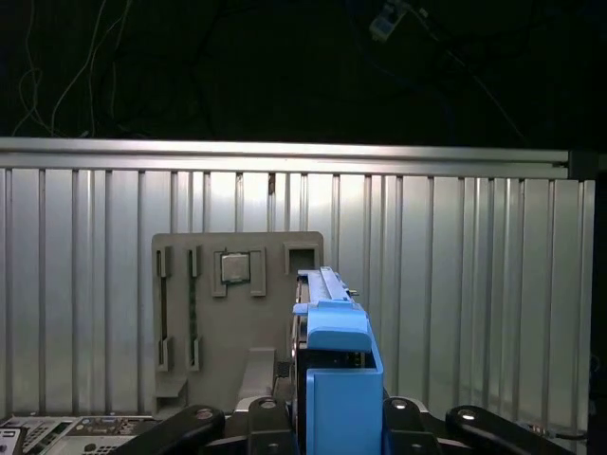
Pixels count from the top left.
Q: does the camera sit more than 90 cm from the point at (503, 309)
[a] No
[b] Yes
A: [a] No
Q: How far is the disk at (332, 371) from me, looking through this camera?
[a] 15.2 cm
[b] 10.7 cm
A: [b] 10.7 cm
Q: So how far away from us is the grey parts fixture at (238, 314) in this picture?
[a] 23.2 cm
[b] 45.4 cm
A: [b] 45.4 cm
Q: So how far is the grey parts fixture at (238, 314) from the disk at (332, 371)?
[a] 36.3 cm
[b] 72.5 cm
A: [a] 36.3 cm
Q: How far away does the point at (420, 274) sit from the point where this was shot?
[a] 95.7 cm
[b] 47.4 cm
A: [b] 47.4 cm
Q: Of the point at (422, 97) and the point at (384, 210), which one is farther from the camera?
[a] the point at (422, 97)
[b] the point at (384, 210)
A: [a] the point at (422, 97)
